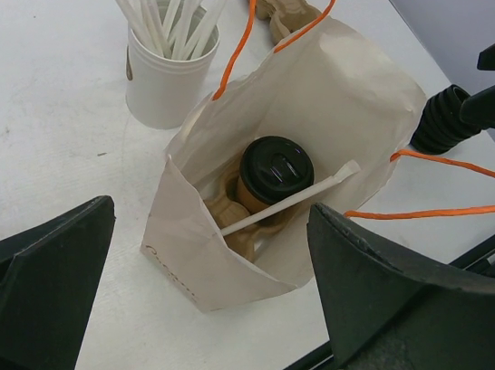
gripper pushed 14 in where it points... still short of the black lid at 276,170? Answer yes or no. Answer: no
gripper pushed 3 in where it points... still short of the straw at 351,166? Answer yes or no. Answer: yes
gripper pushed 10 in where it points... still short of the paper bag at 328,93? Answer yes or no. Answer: no
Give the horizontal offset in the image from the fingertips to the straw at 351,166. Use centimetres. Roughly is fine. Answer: My estimate is 13 cm to the right.
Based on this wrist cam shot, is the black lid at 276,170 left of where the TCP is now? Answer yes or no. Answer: no
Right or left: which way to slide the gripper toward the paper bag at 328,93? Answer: From what I can see, right.
